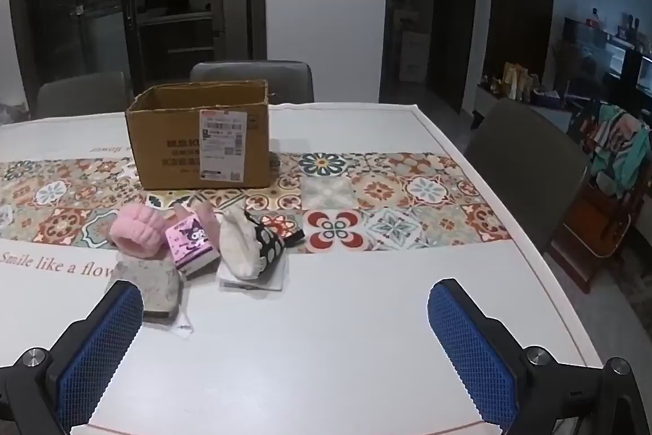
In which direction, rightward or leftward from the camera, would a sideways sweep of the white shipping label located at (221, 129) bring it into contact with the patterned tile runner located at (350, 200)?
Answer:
rightward
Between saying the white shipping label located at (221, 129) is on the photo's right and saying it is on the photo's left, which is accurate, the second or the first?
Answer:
the second
